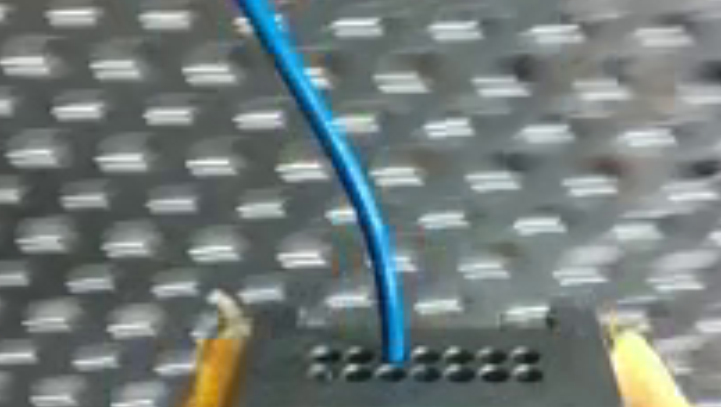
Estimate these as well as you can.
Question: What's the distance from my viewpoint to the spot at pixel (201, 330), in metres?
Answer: 0.248

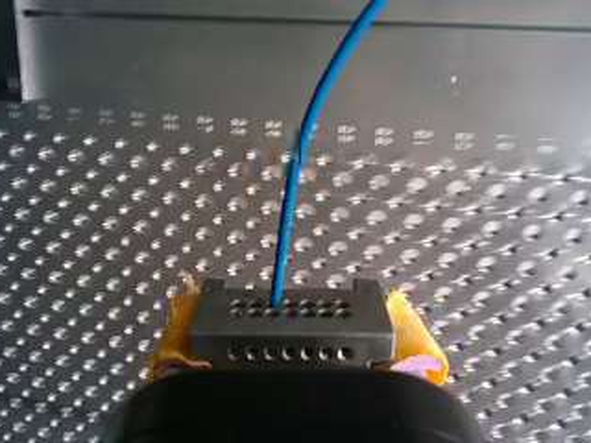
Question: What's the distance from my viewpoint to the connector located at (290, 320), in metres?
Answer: 0.114

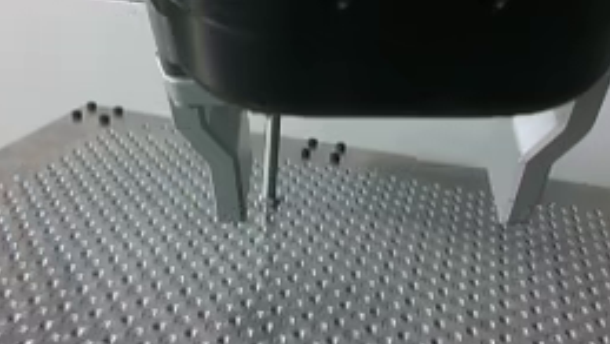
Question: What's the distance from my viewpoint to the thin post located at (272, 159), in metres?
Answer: 0.569

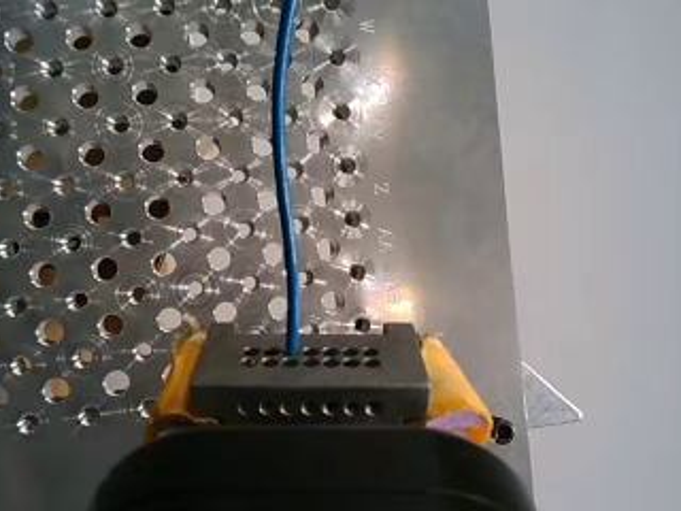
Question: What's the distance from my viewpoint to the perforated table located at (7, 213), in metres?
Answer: 0.213

